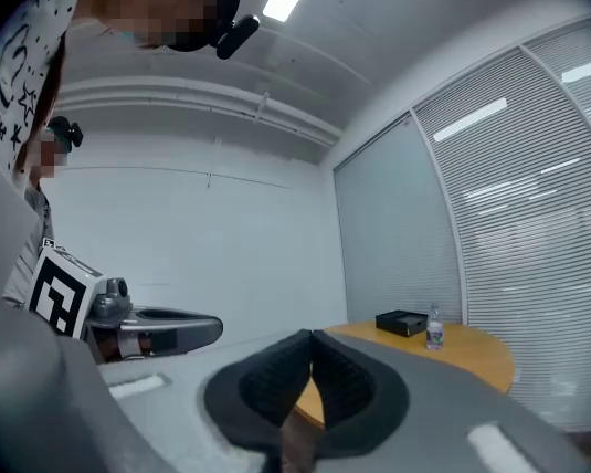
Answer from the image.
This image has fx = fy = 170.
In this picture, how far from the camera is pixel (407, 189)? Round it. 1.11 m
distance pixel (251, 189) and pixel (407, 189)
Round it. 1.50 m
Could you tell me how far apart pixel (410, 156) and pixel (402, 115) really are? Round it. 0.41 m
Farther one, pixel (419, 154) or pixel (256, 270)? pixel (256, 270)
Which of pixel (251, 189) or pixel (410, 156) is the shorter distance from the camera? pixel (410, 156)
